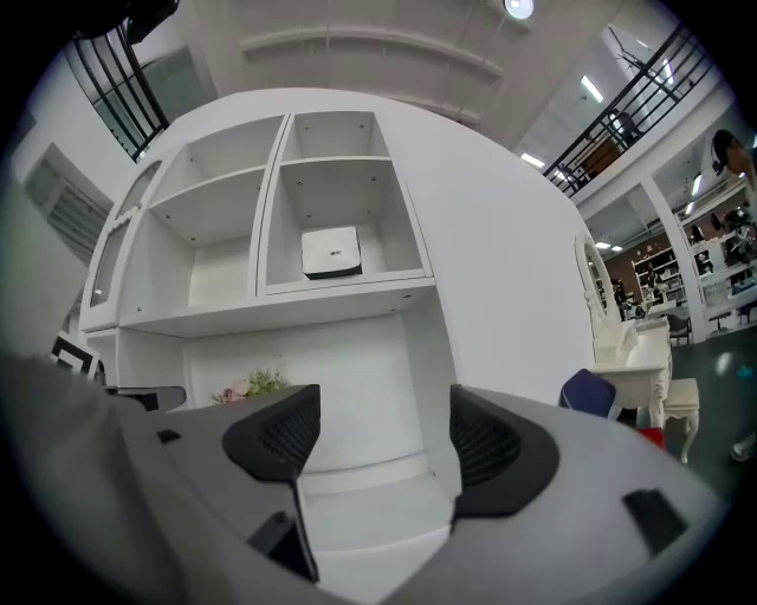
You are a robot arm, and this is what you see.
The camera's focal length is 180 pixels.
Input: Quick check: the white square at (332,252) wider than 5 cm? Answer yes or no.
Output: Yes
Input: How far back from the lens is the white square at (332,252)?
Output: 25.2 cm
